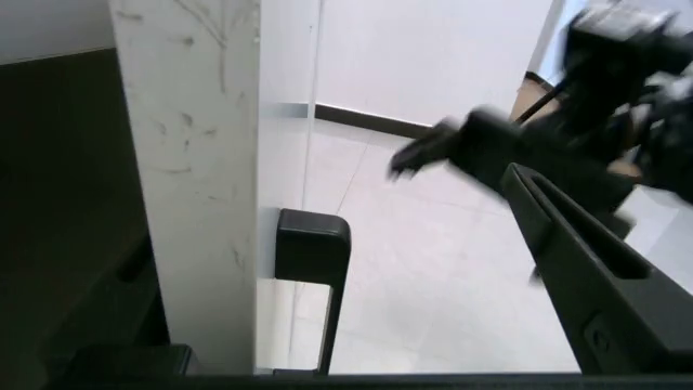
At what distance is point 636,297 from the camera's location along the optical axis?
7.4cm

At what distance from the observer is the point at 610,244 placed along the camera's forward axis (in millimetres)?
87

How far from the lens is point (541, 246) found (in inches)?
4.07

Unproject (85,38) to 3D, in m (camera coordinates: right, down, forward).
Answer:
(-0.116, -0.072, 0.159)

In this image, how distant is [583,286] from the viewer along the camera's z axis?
86mm

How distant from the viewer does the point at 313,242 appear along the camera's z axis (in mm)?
99

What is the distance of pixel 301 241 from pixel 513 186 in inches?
2.86

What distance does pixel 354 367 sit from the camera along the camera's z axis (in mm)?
628

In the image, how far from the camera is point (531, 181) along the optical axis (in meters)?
0.112

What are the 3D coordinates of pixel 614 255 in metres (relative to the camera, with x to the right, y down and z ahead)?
(0.065, 0.013, 0.085)

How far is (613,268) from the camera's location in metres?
0.084

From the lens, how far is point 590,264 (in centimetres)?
8.3

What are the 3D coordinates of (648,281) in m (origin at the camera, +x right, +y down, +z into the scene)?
(0.066, 0.018, 0.078)
